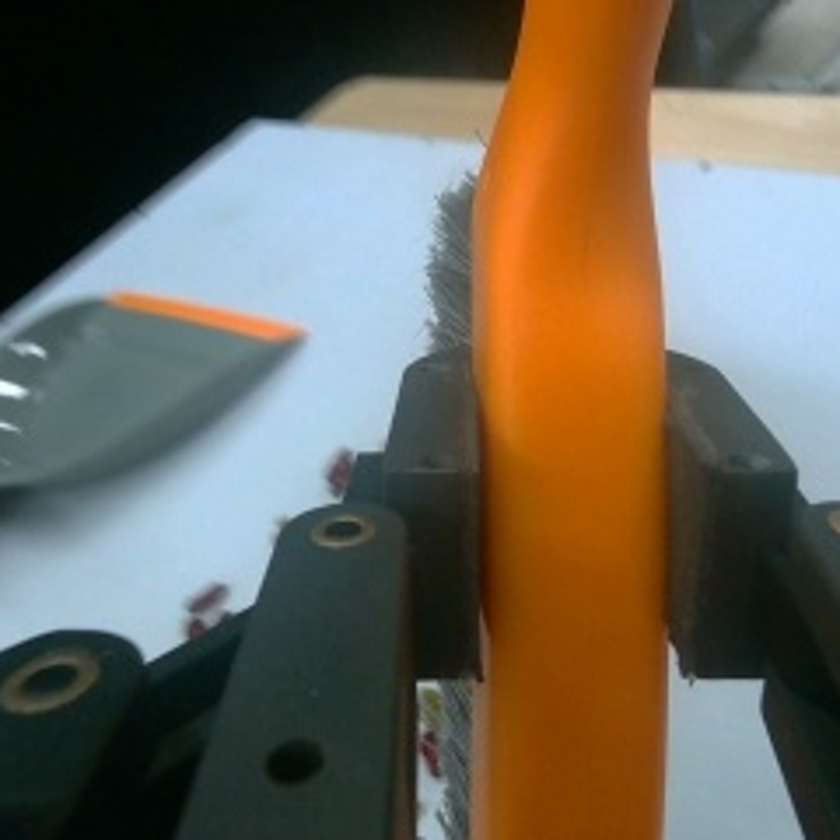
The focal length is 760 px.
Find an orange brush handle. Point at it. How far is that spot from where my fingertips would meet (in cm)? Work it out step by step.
Where the fingertips would meet: at (559, 463), depth ~ 11.2 cm
Orange brush handle: at (568, 323), depth ~ 8.2 cm
Forward = object depth - fingertip depth = 8.2 - 11.2 = -3.0 cm
Right of the fingertips ~ -0.1 cm
Down from the fingertips ~ -1.7 cm
Total distance = sqrt(forward**2 + right**2 + down**2) = sqrt((-3.0)**2 + (-0.1)**2 + (-1.7)**2) = 3.4 cm
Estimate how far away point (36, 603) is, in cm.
32.5
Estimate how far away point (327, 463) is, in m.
0.327
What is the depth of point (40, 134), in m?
1.031
